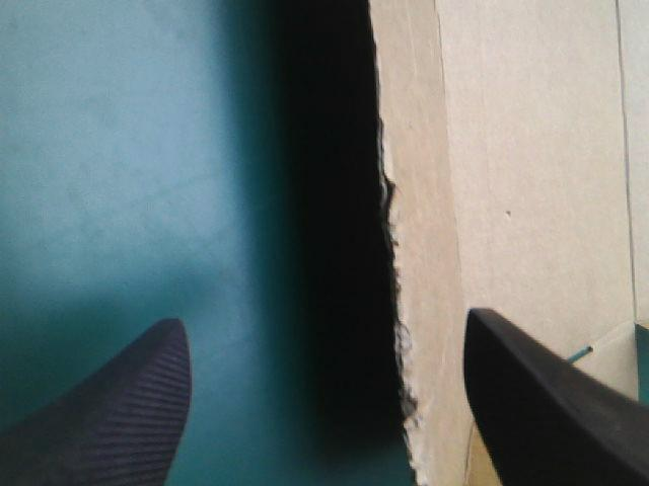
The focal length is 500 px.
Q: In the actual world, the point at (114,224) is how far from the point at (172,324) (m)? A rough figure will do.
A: around 0.05 m
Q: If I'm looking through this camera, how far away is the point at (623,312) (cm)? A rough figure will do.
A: around 33 cm
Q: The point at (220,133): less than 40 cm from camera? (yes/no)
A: yes
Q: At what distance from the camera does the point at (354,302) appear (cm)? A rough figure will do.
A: around 20 cm
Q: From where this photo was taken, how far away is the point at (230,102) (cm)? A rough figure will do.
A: around 17 cm
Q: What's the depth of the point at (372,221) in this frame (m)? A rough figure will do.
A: around 0.20 m
